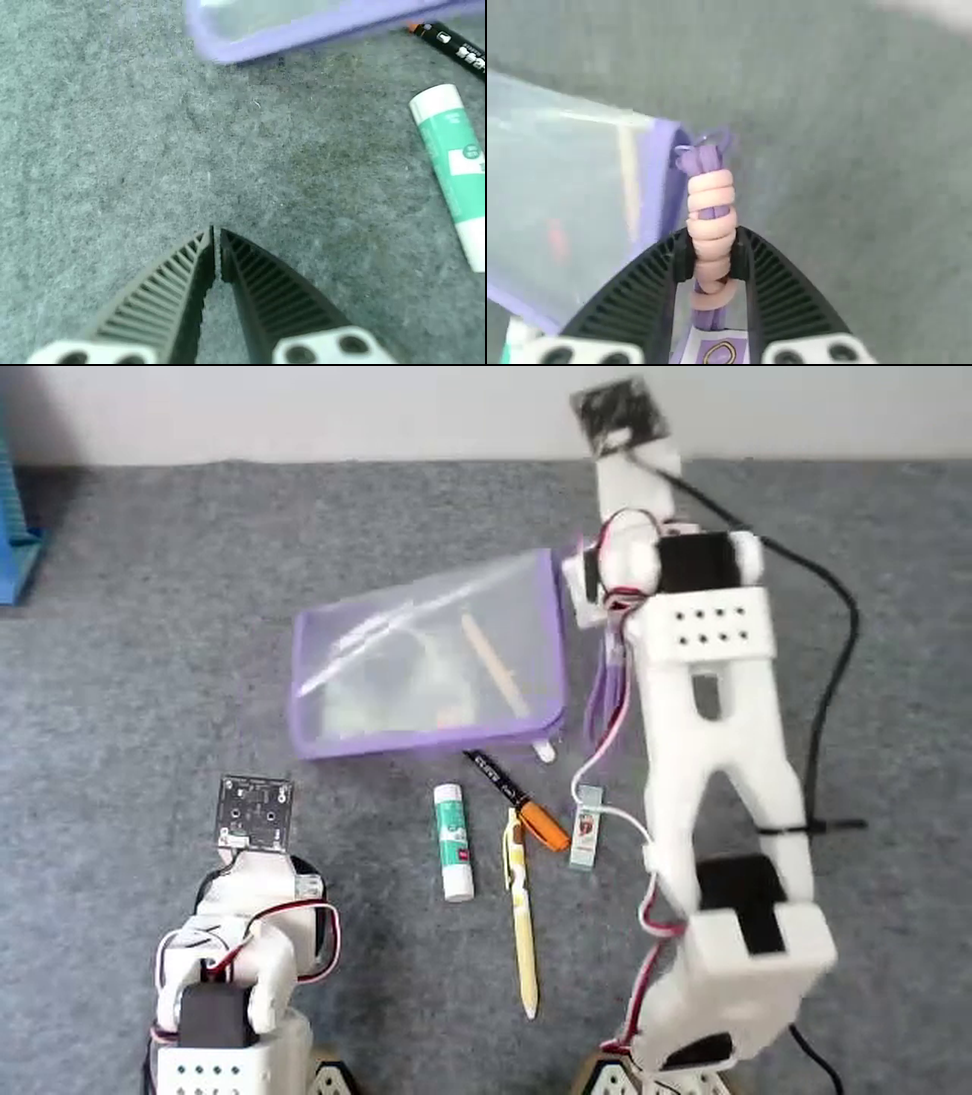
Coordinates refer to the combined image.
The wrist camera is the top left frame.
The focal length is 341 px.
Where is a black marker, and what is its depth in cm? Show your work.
Pixel: (458, 49)
Opposite edges: (446, 55), (460, 35)
Apparent size = √((460 - 446)² + (55 - 35)²) = 24 px
Actual size ≈ 1.2 cm
Distance = focal length × actual size / apparent size = 341 × 1.2 / 24 = 17.1 cm
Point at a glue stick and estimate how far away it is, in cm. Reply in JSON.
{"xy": [452, 158], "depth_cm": 14.5}
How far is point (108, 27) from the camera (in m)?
0.188
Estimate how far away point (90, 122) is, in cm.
17.2
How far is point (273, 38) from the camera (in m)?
0.179
